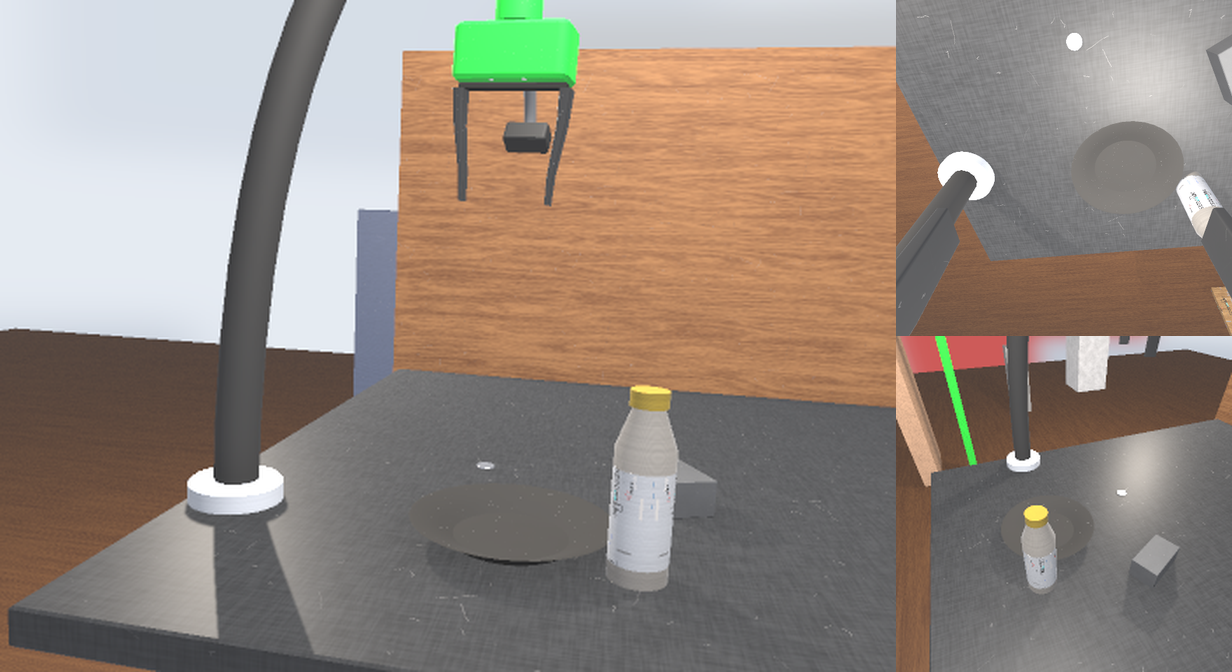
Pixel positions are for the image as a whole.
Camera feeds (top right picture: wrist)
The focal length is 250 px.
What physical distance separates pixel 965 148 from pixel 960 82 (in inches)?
4.27

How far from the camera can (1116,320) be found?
1.89 m

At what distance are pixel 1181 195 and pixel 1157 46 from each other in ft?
0.74

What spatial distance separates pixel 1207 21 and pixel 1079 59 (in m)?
0.16

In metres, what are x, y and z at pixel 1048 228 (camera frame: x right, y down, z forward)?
(-0.030, 0.122, 0.513)

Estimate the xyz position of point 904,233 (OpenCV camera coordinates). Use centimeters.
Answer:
(-91.7, 37.8, 151.0)

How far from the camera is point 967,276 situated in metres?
1.70

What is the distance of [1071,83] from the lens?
0.35 meters

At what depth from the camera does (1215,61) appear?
302 mm

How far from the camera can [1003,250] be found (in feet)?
1.83

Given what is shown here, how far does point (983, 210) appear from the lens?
0.50 meters

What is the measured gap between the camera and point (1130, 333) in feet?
6.52

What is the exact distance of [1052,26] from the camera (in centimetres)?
31.7

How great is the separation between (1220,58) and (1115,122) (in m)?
0.15

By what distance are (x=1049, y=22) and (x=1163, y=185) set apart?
0.980 feet

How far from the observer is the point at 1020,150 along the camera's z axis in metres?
0.42

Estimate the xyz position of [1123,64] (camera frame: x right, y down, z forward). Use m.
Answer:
(0.079, -0.138, 0.334)

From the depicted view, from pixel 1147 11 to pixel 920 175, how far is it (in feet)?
4.17
